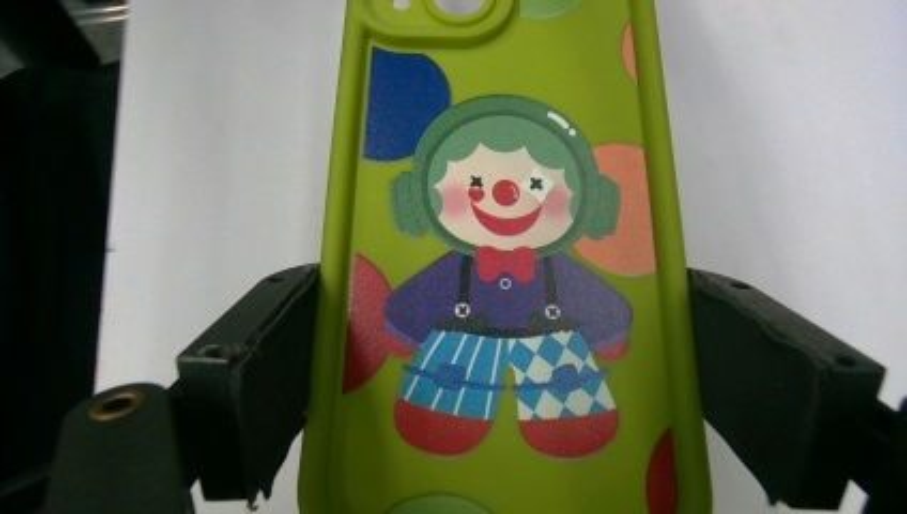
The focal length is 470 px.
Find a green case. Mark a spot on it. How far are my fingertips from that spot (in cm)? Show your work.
Where the fingertips would meet: at (490, 284), depth ≈ 11.2 cm
Green case: at (505, 392), depth ≈ 7.8 cm
Ahead = object depth - fingertip depth = 7.8 - 11.2 = -3.4 cm
Right of the fingertips ≈ 0.0 cm
Down from the fingertips ≈ 1.6 cm
Straight-line distance = √(ahead² + right² + down²) = √((-3.4)² + 0.0² + 1.6²) = 3.8 cm
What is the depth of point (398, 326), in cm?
8.1
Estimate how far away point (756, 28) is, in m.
0.22
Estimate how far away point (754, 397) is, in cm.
6.7
